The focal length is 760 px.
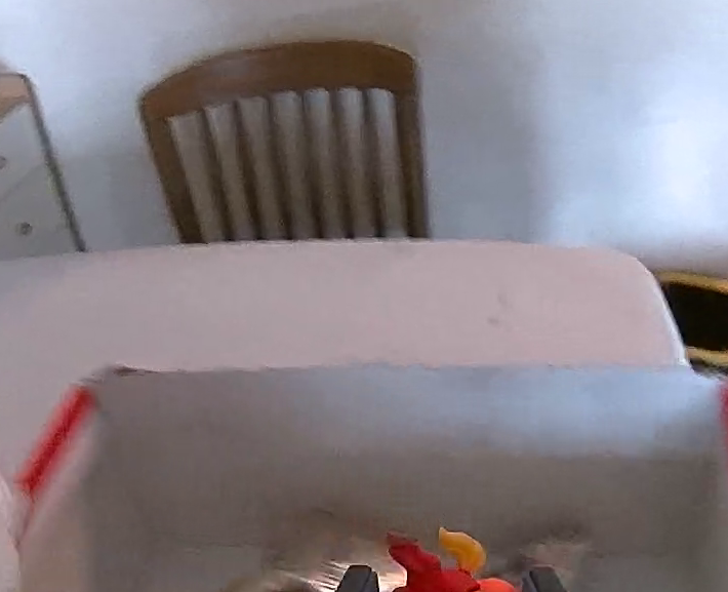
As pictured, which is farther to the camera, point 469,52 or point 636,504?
point 469,52

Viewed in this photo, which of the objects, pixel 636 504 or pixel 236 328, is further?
pixel 236 328

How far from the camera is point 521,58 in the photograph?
1.181m

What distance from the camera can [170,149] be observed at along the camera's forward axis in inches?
47.85

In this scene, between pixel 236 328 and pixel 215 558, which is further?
pixel 236 328

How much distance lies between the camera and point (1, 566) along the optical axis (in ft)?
0.603

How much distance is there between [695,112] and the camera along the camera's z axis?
3.815ft

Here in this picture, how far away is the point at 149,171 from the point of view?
141.2 cm

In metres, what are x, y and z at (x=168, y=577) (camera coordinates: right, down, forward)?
(-0.102, 0.138, 0.362)

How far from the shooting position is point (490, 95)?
1225 millimetres

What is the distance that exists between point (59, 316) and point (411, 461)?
40.3 centimetres

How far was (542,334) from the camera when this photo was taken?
18.85 inches

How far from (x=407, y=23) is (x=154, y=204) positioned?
1.957 feet

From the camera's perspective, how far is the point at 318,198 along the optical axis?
1.271 m

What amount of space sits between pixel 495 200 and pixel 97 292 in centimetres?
84.6

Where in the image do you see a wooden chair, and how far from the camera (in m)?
[293, 150], 1.235 m

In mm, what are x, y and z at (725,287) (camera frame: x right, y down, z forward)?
(636, -28, 1259)

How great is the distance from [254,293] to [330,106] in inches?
26.33
